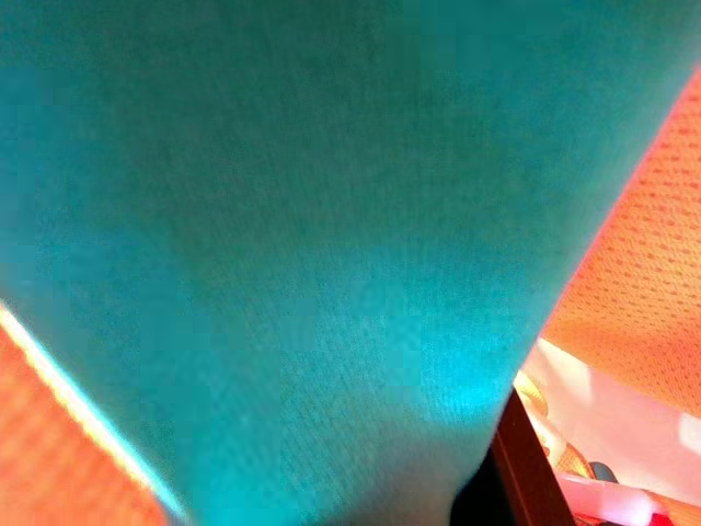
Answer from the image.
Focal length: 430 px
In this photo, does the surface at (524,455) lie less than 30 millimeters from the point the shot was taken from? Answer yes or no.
no

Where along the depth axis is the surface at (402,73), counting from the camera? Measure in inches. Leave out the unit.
2.5

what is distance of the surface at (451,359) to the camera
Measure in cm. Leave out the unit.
6.3

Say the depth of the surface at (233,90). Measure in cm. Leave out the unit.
5.8

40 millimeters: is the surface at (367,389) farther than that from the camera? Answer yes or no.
yes

